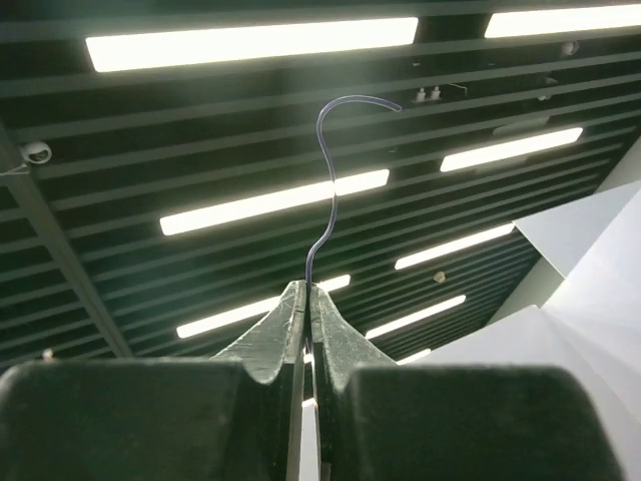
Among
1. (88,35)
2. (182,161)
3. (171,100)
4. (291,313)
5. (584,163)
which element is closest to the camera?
(291,313)

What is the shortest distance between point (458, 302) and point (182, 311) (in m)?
2.782

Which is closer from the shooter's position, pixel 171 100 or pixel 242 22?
pixel 242 22

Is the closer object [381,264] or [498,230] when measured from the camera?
[381,264]

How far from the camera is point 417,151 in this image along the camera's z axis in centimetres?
211.2

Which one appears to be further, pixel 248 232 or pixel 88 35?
pixel 248 232

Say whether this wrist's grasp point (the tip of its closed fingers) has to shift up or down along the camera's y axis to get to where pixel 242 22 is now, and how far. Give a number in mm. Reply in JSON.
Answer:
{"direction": "up", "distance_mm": 741}

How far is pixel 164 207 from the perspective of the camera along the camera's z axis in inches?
67.43

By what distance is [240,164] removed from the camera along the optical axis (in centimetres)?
167.2

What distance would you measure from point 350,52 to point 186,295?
1439 mm

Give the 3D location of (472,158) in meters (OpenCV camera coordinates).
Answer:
(0.953, -0.509, 2.335)

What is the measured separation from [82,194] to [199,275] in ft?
2.443

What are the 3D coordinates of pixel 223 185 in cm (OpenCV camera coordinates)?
(-39.7, -26.0, 175.9)

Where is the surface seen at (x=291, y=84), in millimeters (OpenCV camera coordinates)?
(-82, -629, 1547)

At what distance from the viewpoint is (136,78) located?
4.137ft

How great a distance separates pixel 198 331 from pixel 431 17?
202.7cm

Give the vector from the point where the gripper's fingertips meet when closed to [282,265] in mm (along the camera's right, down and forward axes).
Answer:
(-171, 104, 2146)

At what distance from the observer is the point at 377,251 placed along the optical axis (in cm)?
264.2

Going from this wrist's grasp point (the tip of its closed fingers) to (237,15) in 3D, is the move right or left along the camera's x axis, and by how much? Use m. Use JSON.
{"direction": "left", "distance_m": 0.239}

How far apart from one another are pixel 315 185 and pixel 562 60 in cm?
151.4

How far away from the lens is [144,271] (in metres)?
1.905

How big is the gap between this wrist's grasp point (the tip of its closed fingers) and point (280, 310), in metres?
0.041

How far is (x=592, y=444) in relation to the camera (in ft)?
0.097

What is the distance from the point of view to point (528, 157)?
106.26 inches

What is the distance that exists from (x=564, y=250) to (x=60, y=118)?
1619 millimetres

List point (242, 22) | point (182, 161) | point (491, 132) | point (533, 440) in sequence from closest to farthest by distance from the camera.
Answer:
point (533, 440), point (242, 22), point (182, 161), point (491, 132)

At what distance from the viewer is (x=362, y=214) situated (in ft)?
7.523
